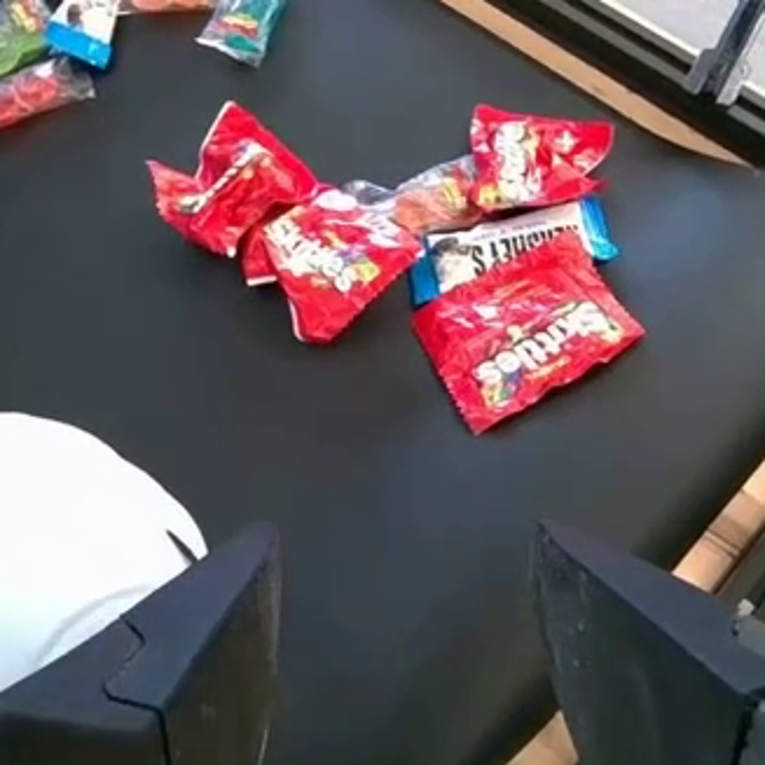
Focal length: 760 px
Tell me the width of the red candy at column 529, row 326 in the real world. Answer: around 0.083 m
